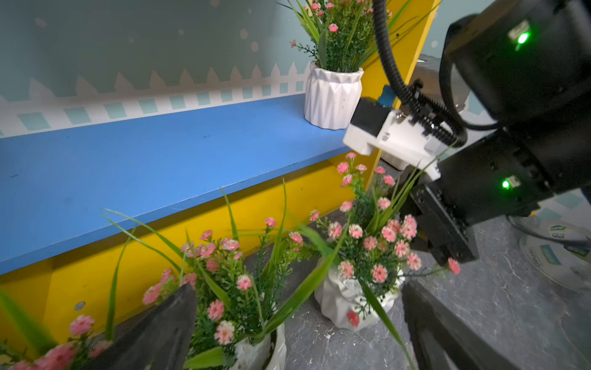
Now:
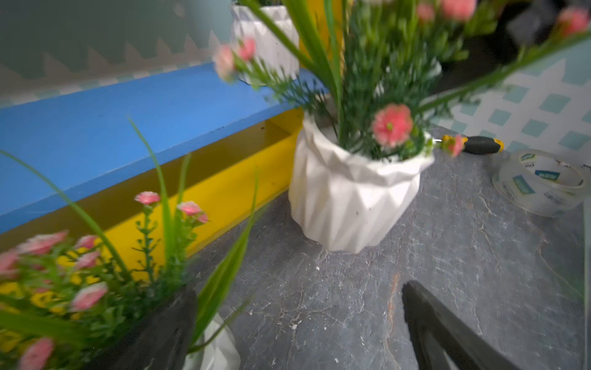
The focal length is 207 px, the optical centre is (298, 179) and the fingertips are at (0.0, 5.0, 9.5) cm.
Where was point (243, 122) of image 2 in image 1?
[312, 160]
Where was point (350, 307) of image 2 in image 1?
[376, 332]
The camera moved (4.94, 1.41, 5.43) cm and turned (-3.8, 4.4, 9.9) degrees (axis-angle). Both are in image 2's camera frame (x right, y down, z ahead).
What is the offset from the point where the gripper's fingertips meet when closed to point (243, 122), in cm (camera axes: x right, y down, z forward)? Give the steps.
Match in image 1: (312, 160)
Lens distortion: small
Corrected for the turn = (312, 160) rotated by (3.8, -4.4, -9.9) degrees = (292, 145)
Shift in x = 292 - 243 = 49 px
Pixels from centre = 292 - 298 = -6 px
Depth = (focal length * move right - pixels from centre * move ahead) / shift = (207 * 4.94 - (-6) * 5.43) / 49 = (1022.58 - (-32.58)) / 49 = 1055.16 / 49 = 21.5 cm
Right of the camera ≈ -5.7 cm
Down from the camera ≈ -5.5 cm
From the fingertips = (right, down, depth) - fingertips = (-5.7, -5.5, 21.5) - (0.0, 5.0, 9.5) = (-5.7, -10.5, 12.0) cm
Between the fingers? no
